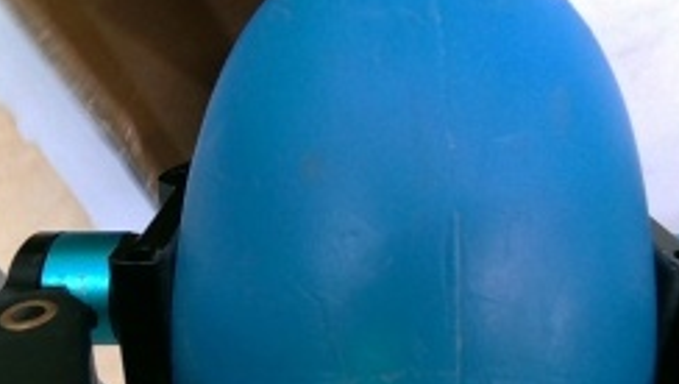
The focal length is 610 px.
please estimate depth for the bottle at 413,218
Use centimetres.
Approximately 6.8 centimetres

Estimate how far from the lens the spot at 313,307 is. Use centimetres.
Approximately 6.7 centimetres

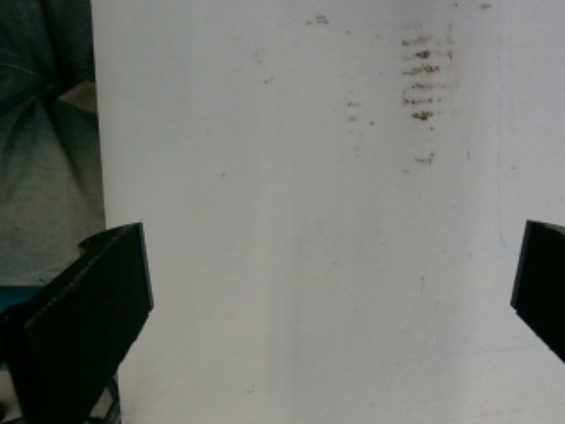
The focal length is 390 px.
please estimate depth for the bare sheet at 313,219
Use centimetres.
Approximately 29.0 centimetres

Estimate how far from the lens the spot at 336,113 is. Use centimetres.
Approximately 28.5 centimetres

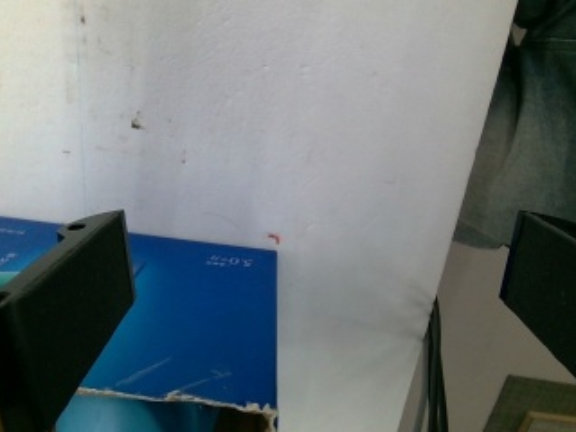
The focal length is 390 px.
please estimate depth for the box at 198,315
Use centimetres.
Approximately 22.0 centimetres

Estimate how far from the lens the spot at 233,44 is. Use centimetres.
Approximately 26.8 centimetres

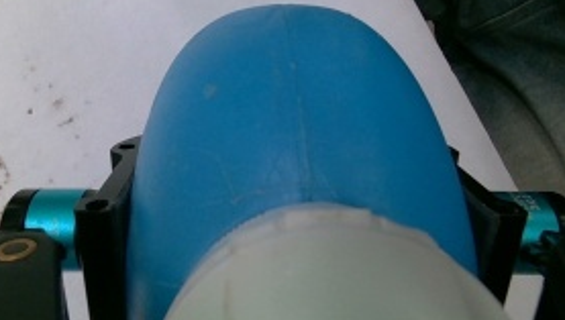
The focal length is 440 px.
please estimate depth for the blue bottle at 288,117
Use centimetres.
Approximately 8.7 centimetres

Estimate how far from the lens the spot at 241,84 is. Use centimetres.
Approximately 9.2 centimetres

